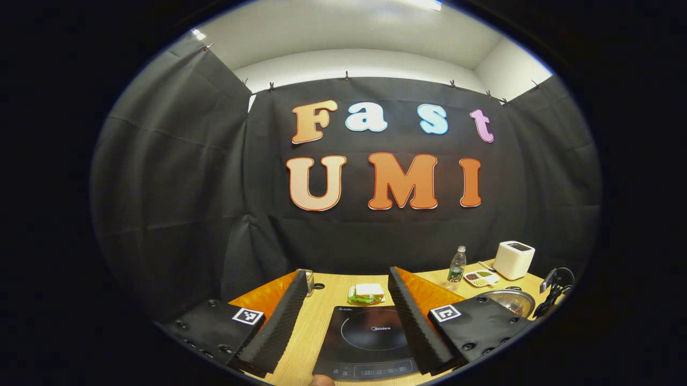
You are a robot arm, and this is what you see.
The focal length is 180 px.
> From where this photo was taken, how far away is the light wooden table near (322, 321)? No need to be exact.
15 in
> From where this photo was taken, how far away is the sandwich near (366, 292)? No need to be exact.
21 in
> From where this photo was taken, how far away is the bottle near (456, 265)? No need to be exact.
20 in
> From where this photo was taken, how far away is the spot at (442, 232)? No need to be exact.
29 in
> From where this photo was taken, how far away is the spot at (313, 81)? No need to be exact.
36 in
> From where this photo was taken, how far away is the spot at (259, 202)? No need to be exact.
34 in
